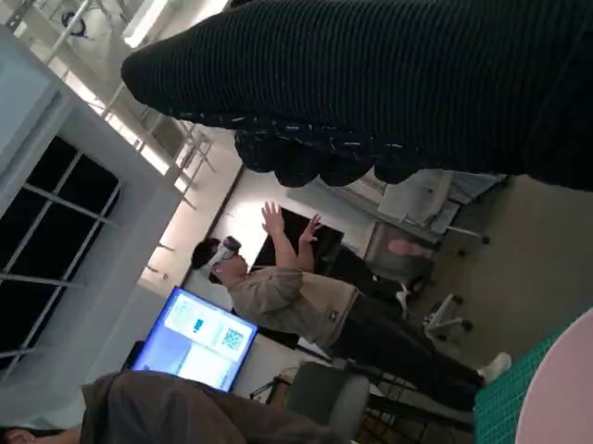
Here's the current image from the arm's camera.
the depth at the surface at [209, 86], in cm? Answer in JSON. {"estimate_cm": 8}
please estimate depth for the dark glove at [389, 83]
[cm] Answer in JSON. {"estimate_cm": 7}
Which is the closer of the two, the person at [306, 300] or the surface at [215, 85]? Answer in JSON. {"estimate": "surface at [215, 85]"}
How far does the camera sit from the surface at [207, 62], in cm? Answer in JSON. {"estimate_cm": 8}
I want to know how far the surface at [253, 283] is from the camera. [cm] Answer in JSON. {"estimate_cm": 139}
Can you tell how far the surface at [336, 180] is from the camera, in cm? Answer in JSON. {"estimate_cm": 13}
